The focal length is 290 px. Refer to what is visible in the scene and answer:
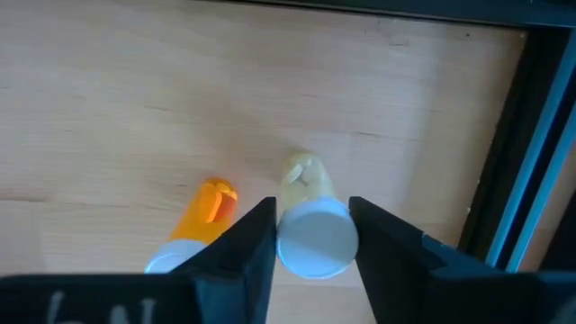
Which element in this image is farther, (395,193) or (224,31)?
(395,193)

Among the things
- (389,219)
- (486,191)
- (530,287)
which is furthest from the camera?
(486,191)

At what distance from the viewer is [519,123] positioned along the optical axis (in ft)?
0.431

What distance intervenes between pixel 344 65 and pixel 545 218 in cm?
14.4

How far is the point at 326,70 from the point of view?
5.21 inches

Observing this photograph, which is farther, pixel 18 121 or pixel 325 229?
pixel 18 121

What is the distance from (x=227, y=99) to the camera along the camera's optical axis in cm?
13.6

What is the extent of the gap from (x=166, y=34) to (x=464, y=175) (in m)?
0.161

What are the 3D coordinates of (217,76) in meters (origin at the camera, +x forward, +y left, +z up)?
(0.132, 0.031, 0.038)

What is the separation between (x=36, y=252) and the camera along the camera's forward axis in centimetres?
16.3

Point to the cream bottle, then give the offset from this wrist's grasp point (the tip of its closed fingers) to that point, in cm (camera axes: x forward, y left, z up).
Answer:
(313, 229), offset (-2.1, 0.2, -0.2)

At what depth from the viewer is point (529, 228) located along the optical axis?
13.9 centimetres

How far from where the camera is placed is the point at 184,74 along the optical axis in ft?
0.432

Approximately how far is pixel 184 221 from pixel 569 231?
0.204 meters

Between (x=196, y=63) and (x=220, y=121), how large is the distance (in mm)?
28

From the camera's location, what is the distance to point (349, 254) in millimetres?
90

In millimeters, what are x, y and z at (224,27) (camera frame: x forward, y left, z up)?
(125, 27, 57)

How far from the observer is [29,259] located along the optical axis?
16.4 cm
